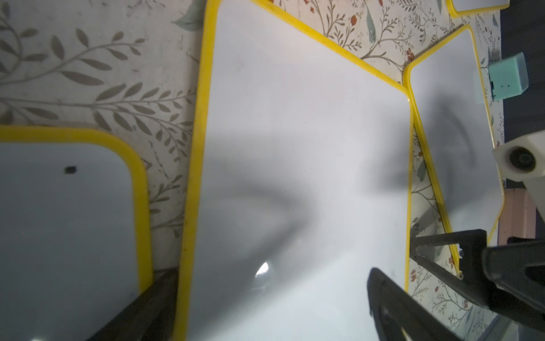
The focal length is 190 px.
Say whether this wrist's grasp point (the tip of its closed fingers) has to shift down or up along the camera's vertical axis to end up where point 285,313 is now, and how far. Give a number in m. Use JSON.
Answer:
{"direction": "down", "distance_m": 0.038}

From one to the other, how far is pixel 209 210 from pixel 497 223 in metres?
0.50

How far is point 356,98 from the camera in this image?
16.0cm

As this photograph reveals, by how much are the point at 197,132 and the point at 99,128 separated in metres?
0.04

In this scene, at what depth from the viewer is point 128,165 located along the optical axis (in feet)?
0.28

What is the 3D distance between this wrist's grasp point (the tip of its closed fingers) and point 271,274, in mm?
29

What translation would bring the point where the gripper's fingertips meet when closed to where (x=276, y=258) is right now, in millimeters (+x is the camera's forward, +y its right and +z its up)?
(28, 3, -3)

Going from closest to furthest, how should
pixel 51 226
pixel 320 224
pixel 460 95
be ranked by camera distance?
pixel 51 226
pixel 320 224
pixel 460 95

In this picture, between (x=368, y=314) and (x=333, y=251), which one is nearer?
(x=333, y=251)

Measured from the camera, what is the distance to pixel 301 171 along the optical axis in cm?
12.9

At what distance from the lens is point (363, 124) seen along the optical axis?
0.16m

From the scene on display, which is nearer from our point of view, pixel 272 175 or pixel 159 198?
pixel 159 198

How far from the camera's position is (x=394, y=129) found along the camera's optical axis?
188mm

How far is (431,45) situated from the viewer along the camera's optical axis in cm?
23.3

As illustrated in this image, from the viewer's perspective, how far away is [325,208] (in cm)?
14.0

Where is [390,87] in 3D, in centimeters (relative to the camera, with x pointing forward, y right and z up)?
(18.5, 11.5, 7.5)

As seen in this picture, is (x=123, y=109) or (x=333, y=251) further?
(x=333, y=251)

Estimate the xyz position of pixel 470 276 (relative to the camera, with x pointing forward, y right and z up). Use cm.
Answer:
(17.6, 18.3, -9.2)

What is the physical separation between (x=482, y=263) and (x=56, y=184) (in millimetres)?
307

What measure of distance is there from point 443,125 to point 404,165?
0.11 metres

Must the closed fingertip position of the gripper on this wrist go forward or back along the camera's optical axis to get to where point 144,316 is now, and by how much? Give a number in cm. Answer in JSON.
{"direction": "back", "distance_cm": 2.5}

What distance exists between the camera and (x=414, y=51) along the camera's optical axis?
0.21m

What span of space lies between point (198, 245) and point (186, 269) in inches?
0.44

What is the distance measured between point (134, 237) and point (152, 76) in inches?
2.88

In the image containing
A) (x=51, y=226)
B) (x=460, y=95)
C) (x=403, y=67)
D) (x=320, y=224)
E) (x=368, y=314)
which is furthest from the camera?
(x=460, y=95)

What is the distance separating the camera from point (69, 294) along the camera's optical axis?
78 mm

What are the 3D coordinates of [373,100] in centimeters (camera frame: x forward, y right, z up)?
(17.1, 9.0, 5.8)
